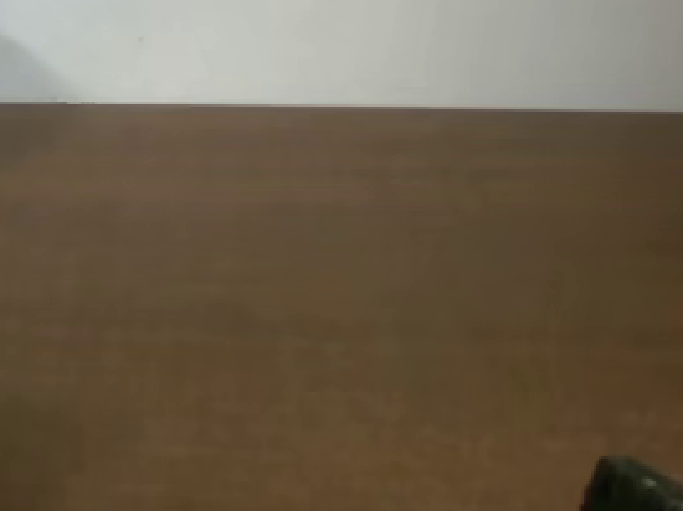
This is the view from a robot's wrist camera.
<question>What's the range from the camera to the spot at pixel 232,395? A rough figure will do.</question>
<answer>About 14 inches.</answer>
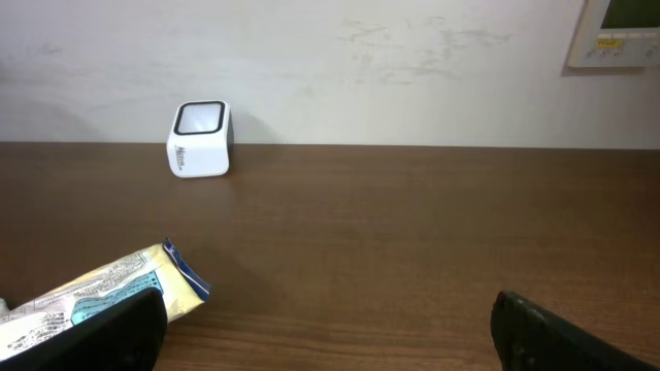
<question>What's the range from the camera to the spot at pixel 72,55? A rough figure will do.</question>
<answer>About 23 inches.</answer>
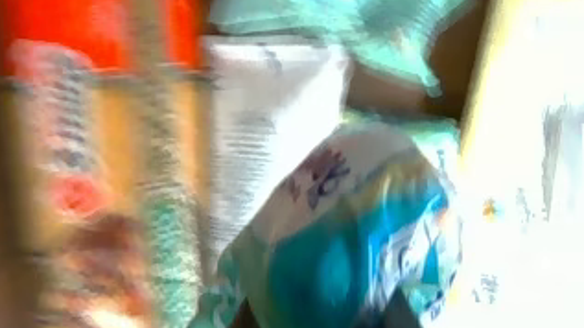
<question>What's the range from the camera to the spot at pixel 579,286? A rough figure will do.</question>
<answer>About 13 inches.</answer>
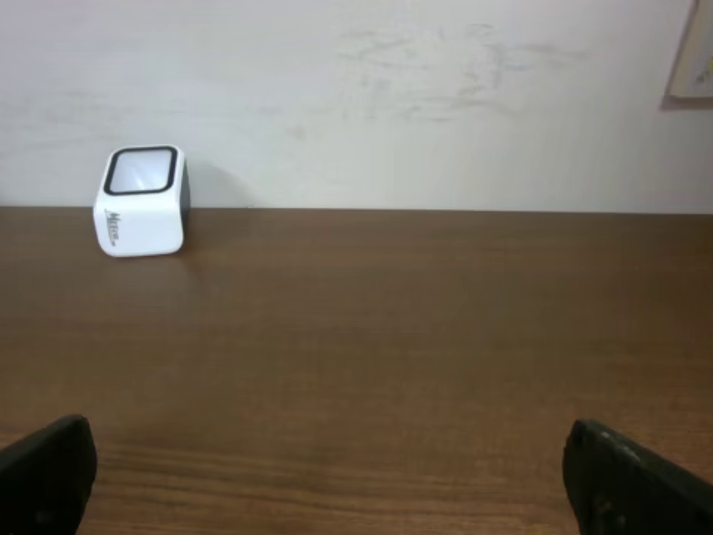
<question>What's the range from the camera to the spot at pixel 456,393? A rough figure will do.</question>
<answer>About 14 inches.</answer>
